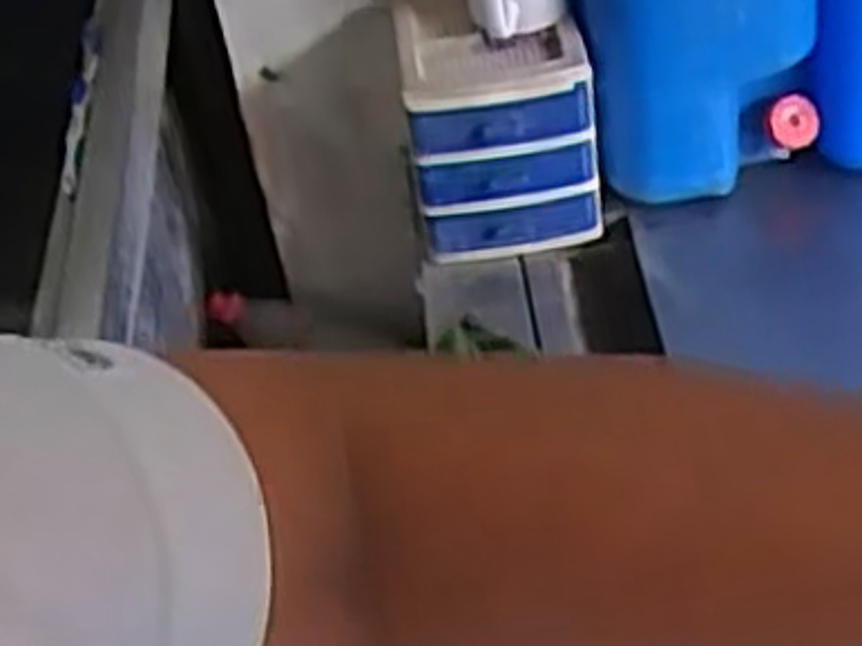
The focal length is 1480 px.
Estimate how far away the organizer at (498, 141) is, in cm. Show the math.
Endpoints: (456, 0), (456, 261)
True span: about 20.4 cm
Apparent span = 261 - 0 = 261 px
Distance from the camera = focal length * true span / apparent span = 1480 * 20.4 / 261 = 115.7 cm
